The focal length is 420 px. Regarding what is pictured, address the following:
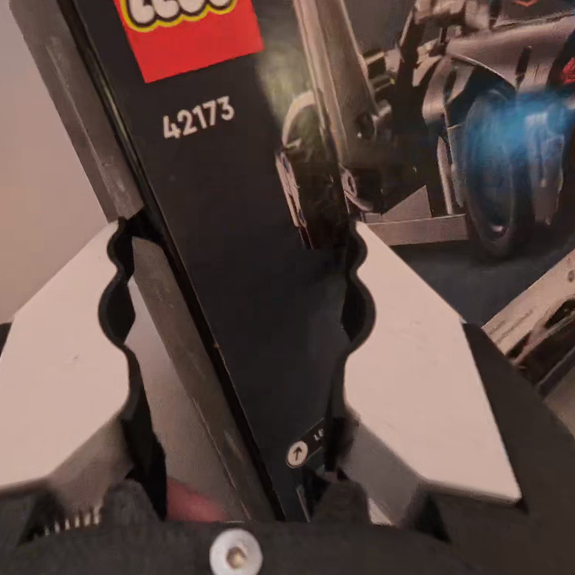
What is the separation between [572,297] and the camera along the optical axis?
0.239 metres

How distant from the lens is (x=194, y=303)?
12.0 cm

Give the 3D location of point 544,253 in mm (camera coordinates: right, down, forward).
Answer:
(121, -18, 218)

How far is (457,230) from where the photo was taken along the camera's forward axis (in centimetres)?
17.9

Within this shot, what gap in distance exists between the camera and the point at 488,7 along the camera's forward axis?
17.2 cm

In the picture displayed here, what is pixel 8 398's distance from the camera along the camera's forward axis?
0.068 meters

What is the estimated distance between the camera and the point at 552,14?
7.73 inches

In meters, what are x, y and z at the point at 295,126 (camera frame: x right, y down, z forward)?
(0.001, -0.051, 0.129)

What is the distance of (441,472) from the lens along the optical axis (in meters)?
0.066

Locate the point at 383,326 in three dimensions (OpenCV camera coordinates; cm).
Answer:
(1.9, 0.8, 9.2)

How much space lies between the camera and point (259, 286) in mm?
130

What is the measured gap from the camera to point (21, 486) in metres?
0.058
